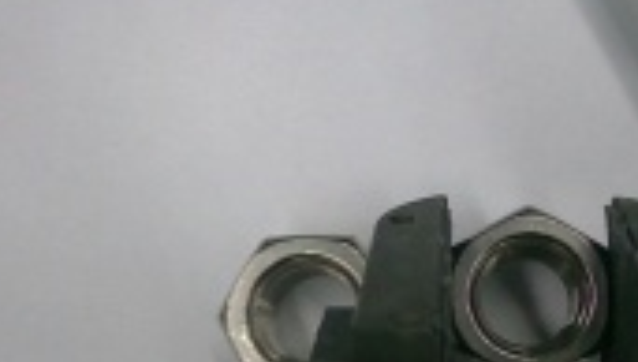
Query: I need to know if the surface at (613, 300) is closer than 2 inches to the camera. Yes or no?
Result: No.
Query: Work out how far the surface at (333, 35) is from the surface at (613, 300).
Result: Approx. 2.5 inches.
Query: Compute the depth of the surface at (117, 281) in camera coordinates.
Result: Approx. 4.9 inches.
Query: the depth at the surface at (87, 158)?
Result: Approx. 5.2 inches.
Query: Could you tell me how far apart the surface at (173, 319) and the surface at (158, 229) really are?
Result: Approx. 0.5 inches.
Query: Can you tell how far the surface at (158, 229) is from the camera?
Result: Approx. 5.0 inches.
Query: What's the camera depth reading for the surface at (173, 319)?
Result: Approx. 4.8 inches.
